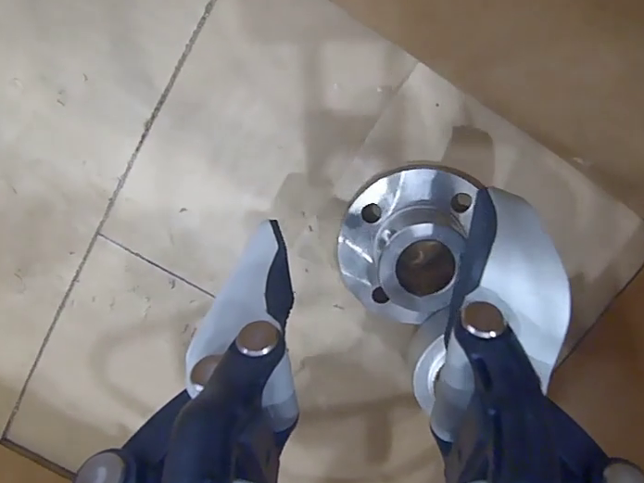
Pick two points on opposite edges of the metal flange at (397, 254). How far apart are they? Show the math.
True size ≈ 5.7 cm
Endpoints: (381, 314), (422, 164)
Size in the image = √((422 - 381)² + (314 - 164)²) = 156 px
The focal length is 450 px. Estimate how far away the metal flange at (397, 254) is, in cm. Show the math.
Depth = focal length · true size / size in the image = 450 · 5.7 / 156 = 16.4 cm
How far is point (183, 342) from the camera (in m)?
0.172
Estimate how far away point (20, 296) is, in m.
0.166
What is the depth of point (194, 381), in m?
0.082
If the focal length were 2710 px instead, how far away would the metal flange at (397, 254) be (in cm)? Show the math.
Depth = focal length · true size / size in the image = 2710 · 5.7 / 156 = 99.0 cm
